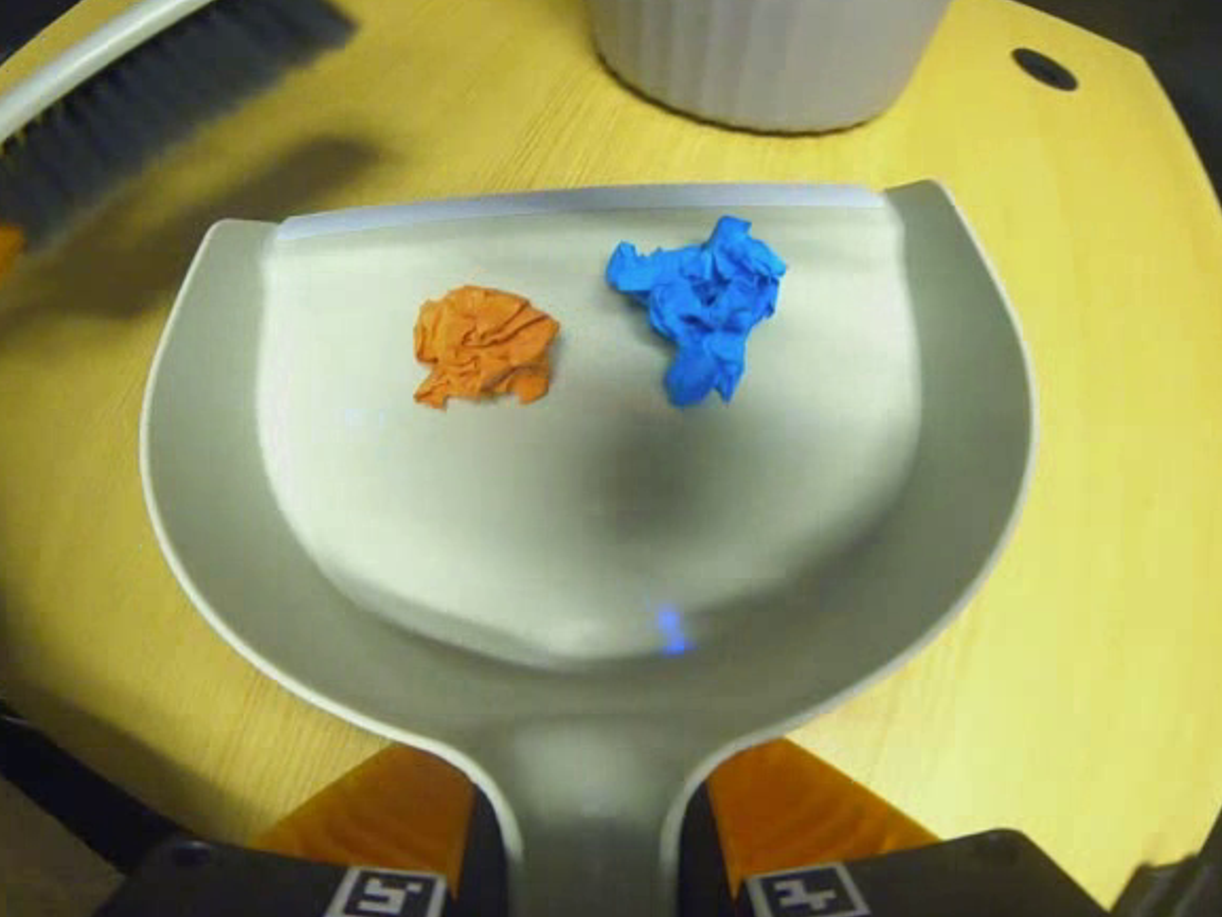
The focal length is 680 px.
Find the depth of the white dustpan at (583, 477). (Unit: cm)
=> ~17.1 centimeters
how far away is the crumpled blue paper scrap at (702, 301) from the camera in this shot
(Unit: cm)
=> ~17.4 centimeters
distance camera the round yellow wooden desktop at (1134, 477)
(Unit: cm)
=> ~18.4 centimeters
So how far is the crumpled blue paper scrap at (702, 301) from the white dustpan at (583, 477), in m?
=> ~0.060 meters
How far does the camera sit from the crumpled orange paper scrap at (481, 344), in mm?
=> ~179 millimeters
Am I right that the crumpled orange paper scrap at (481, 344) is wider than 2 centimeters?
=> Yes
